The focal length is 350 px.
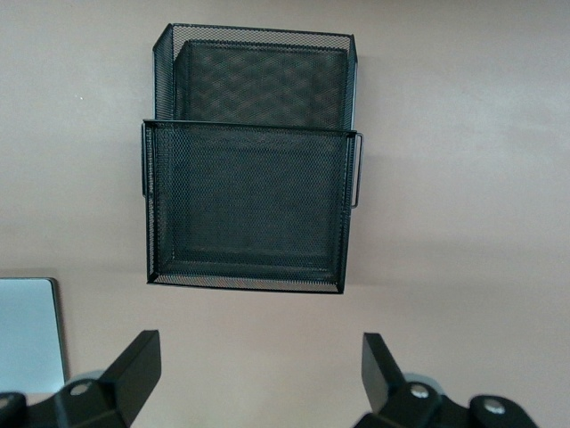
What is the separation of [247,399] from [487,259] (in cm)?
48.8

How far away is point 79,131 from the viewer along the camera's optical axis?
544mm

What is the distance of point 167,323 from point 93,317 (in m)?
0.13

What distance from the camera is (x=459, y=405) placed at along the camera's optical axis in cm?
10.7

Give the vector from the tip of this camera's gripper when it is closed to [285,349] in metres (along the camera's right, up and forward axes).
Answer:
(0.008, -0.177, 0.441)

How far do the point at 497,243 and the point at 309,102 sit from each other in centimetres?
38.9

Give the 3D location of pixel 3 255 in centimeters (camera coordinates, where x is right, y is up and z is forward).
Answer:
(-48.1, -6.8, 57.7)

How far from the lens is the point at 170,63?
456 millimetres

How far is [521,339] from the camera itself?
0.60 meters

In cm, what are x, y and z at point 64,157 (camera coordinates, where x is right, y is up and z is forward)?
(-35.9, 9.3, 55.0)

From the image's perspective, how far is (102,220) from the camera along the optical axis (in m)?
0.57

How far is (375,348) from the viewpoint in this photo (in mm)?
132

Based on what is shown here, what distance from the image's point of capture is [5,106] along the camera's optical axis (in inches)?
21.15

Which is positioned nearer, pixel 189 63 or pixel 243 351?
pixel 189 63

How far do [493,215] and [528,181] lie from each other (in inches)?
2.99

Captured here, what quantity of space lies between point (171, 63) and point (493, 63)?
18.87 inches

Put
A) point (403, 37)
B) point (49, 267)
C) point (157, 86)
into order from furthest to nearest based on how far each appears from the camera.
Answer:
point (49, 267) → point (403, 37) → point (157, 86)

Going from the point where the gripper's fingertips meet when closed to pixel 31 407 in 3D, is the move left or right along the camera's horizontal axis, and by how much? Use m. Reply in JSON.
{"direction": "left", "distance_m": 0.068}

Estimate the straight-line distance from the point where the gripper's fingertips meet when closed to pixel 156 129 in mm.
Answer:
330

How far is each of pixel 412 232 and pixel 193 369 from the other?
0.45 m

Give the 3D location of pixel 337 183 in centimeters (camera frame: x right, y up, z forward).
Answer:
(7.0, 4.5, 48.9)

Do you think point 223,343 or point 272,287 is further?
point 223,343

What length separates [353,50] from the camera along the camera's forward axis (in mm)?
443

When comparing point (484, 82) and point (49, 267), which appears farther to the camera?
point (49, 267)

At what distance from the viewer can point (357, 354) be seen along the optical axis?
60.6cm

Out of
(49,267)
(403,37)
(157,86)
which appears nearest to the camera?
(157,86)

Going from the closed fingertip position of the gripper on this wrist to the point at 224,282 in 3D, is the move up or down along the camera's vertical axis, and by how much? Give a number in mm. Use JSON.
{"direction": "down", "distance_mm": 24}
